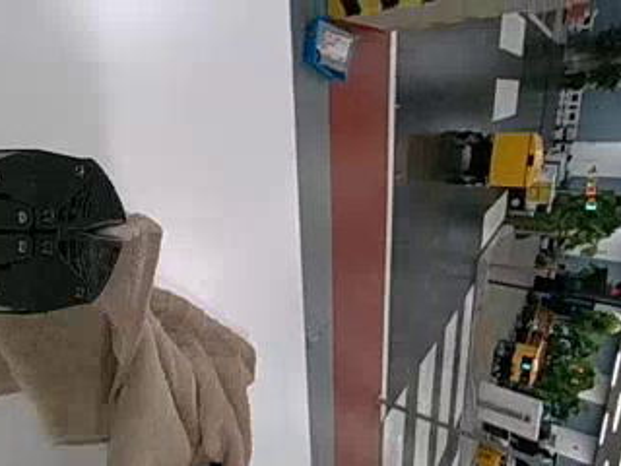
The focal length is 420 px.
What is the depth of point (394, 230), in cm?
326.8
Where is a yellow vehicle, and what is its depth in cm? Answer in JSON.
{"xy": [517, 160], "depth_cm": 405.0}
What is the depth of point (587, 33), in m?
11.016
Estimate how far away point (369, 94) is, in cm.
262.3
